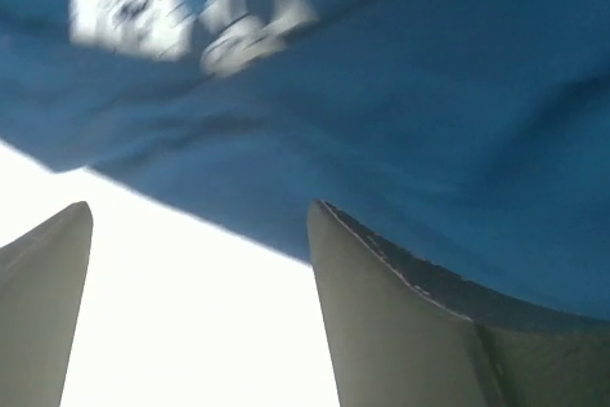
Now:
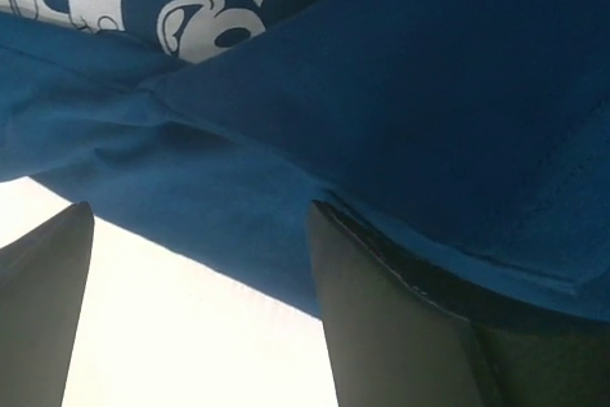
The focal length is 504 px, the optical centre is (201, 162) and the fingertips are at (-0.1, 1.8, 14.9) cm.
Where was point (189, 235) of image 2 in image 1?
[221, 205]
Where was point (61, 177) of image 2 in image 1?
[120, 162]
